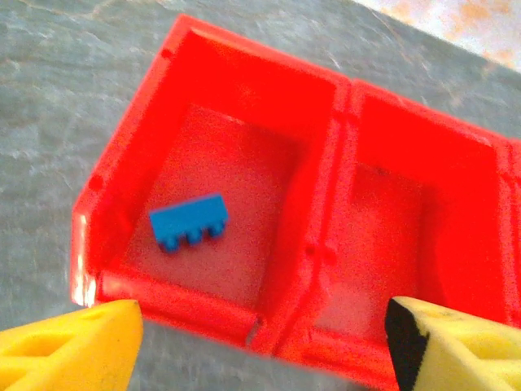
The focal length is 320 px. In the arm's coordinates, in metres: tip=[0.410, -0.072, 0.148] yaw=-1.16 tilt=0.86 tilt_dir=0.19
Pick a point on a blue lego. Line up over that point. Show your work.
Blue lego: at (187, 219)
Going straight down, the gripper lands at: (221, 319)
Offset right in the picture ~ -0.023 m
Offset up in the picture ~ 0.059 m
Picture right, in the arm's axes = (cos(yaw), sin(yaw)) = (cos(-1.16), sin(-1.16)) = (0.399, -0.917)
Picture up, in the arm's axes = (-sin(yaw), cos(yaw)) = (0.917, 0.399)
Move = offset right * picture right + offset up * picture up = -0.023 * (0.399, -0.917) + 0.059 * (0.917, 0.399) = (0.045, 0.045) m
New position = tip + move = (0.410, -0.072) + (0.045, 0.045) = (0.455, -0.027) m
Length of the move = sqrt(0.045**2 + 0.045**2) = 0.064 m
Already lined up (within 0.02 m)? 0.064 >= 0.02, so no
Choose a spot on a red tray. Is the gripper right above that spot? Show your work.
Red tray: at (366, 197)
Going straight down, the gripper lands at: (221, 319)
Offset right in the picture ~ 0.124 m
Offset up in the picture ~ 0.097 m
Picture right, in the arm's axes = (cos(yaw), sin(yaw)) = (cos(-1.16), sin(-1.16)) = (0.399, -0.917)
Picture up, in the arm's axes = (-sin(yaw), cos(yaw)) = (0.917, 0.399)
Move = offset right * picture right + offset up * picture up = 0.124 * (0.399, -0.917) + 0.097 * (0.917, 0.399) = (0.138, -0.075) m
New position = tip + move = (0.410, -0.072) + (0.138, -0.075) = (0.548, -0.147) m
Length of the move = sqrt(0.138**2 + (-0.075)**2) = 0.157 m
Lined up (within 0.02 m)? 0.157 >= 0.02, so no
